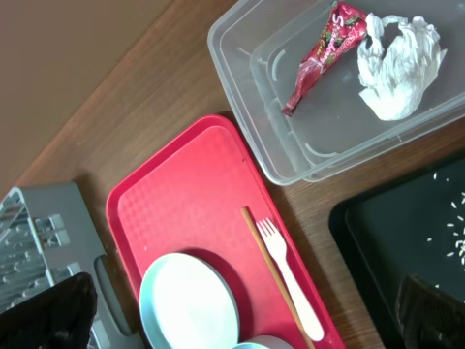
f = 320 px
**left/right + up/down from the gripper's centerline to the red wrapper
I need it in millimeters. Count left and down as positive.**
-104, -67

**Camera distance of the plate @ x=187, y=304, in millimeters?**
483

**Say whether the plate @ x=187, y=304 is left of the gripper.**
yes

